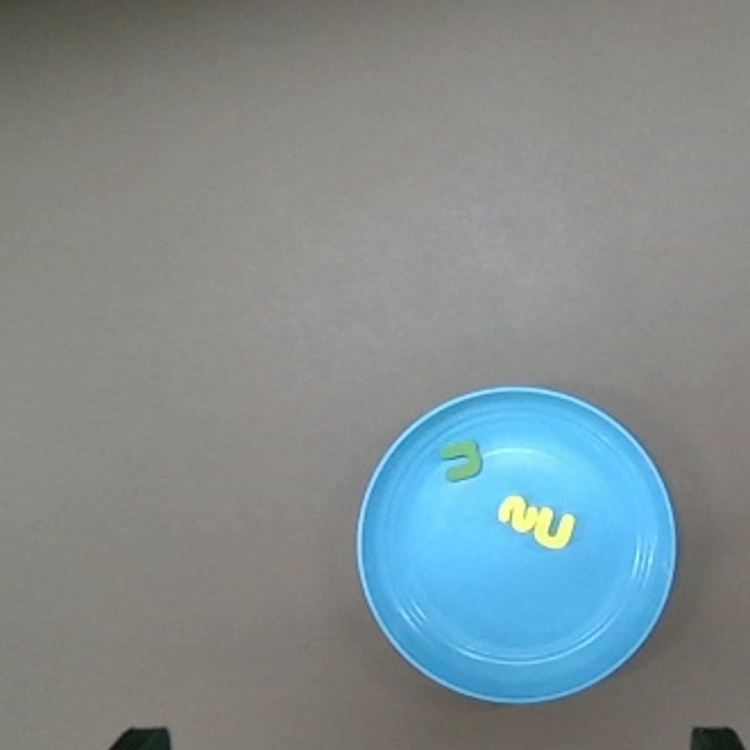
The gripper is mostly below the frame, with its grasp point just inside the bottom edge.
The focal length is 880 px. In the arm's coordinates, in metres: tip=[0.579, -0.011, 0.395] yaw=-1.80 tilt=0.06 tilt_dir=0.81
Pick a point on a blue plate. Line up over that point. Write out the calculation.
Blue plate: pixel (515, 531)
Going straight down, the gripper lands at: (504, 475)
Offset right in the image ≈ 0.006 m
Offset up in the image ≈ -0.035 m
Image right, in the arm's axes = (cos(yaw), sin(yaw)) = (cos(-1.80), sin(-1.80)) = (-0.227, -0.974)
Image up, in the arm's axes = (-sin(yaw), cos(yaw)) = (0.974, -0.227)
Move = offset right × image right + offset up × image up = 0.006 × (-0.227, -0.974) + (-0.035) × (0.974, -0.227) = (-0.035, 0.002) m
Target = tip + move = (0.579, -0.011) + (-0.035, 0.002) = (0.544, -0.009) m
Length of the move = √((-0.035)² + 0.002²) = 0.035 m
Lined up before moving (within 0.02 m)? 0.035 ≥ 0.02, so no
